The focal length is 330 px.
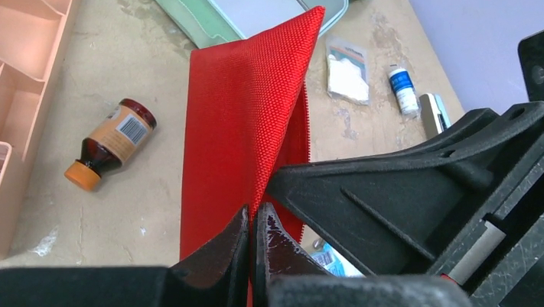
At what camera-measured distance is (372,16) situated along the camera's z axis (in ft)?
2.168

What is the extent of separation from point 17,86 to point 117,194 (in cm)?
13.9

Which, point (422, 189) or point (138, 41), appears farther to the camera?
point (138, 41)

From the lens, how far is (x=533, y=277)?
132 millimetres

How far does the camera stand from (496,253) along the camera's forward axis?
12.9cm

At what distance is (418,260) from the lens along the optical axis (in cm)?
13.8

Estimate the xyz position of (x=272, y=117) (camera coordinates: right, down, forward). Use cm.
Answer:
(0.0, -1.5, 13.4)

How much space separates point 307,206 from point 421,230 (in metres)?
0.050

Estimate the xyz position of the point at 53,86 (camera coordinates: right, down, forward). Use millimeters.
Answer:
(-229, -70, 345)

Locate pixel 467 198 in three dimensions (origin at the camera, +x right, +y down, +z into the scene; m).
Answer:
(0.082, 0.019, 0.136)

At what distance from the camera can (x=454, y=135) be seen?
0.168 meters

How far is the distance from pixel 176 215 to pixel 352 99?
0.340 metres

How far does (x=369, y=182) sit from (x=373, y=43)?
0.560m

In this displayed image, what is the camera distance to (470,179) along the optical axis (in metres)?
0.133

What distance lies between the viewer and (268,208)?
0.137m

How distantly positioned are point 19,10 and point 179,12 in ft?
0.537

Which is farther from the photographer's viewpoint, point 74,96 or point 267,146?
point 74,96

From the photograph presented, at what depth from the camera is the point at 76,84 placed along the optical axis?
36.4 centimetres

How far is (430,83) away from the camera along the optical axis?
0.685 metres

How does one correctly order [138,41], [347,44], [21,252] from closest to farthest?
[21,252] < [138,41] < [347,44]

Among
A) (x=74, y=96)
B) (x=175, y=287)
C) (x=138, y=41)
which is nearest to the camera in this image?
(x=175, y=287)

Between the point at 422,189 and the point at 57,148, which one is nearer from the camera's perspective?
the point at 422,189

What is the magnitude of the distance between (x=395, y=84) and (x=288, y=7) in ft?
0.784
